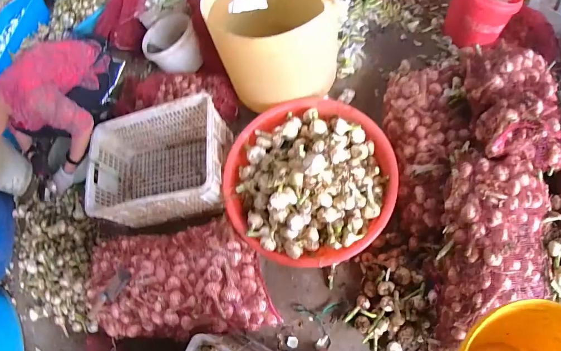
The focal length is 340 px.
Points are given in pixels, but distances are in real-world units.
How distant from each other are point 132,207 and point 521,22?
69.84 inches

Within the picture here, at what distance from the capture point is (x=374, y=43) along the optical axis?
1.400 m

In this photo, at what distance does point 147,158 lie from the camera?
139.1cm

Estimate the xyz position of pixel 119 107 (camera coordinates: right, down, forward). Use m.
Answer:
(-0.808, -0.344, 1.534)

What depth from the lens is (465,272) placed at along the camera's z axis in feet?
2.644

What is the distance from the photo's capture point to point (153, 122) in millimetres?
1202

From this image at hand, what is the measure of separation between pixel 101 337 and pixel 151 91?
1057 mm

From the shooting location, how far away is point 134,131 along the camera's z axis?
1228 millimetres

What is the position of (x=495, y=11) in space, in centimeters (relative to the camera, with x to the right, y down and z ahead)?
(82.1, -71.3, 107.8)

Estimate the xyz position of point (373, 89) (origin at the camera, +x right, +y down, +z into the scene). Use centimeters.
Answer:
(36.7, -36.0, 133.6)

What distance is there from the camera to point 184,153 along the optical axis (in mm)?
1372

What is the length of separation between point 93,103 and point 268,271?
1.037 m

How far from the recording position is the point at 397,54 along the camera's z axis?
1385 millimetres

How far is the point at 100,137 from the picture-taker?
1.197 m

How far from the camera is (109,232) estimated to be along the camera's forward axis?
4.313 ft
